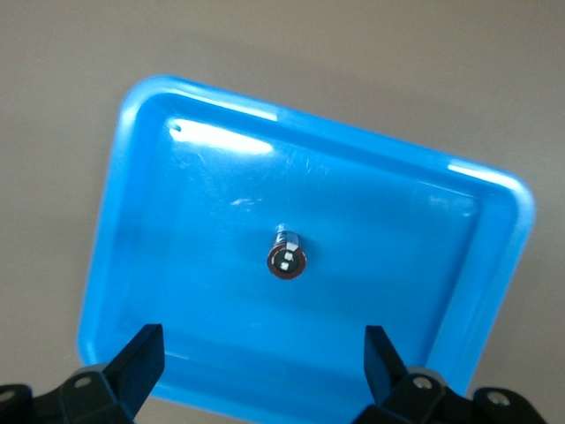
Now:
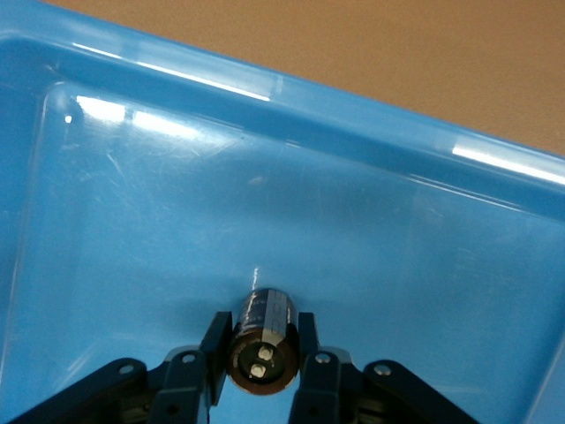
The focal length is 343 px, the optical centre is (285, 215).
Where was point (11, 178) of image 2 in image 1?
[145, 166]
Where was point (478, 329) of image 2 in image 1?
[414, 258]
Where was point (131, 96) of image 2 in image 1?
[212, 121]
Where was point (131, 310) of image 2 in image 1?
[206, 244]
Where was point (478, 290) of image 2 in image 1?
[412, 233]
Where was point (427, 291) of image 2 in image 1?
[381, 234]
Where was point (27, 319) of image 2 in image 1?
[147, 248]
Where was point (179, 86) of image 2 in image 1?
[242, 117]
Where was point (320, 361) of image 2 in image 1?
on the gripper
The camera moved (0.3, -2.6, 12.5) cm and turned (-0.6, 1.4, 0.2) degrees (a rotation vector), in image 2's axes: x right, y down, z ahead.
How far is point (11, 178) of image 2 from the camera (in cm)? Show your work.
Same point in image 1: (145, 166)
Lens distortion: small
With the camera's turn undone = (145, 166) rotated by (0.6, -1.4, -0.2) degrees = (135, 162)
Parallax in x = 135 − 11 = 124 px
Pixels from centre = 135 − 285 = -150 px
Depth = (focal length × move right − pixels from centre × move ahead) ÷ parallax = (343 × 0.3 − (-150) × 12.5) ÷ 124 = (102.9 − (-1875)) ÷ 124 = 1977.9 ÷ 124 = 16.0 cm
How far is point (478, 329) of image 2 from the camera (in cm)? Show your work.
Same point in image 1: (414, 258)
Lens distortion: small
With the camera's turn undone = (414, 258) rotated by (0.6, -1.4, -0.2) degrees = (405, 254)
Parallax in y = 254 − 329 = -75 px
Pixels from centre = 254 − 215 = 39 px
Depth = (focal length × move down − pixels from centre × move ahead) ÷ parallax = (343 × (-2.6) − 39 × 12.5) ÷ (-75) = (-891.8 − 487.5) ÷ (-75) = -1379.3 ÷ (-75) = 18.4 cm
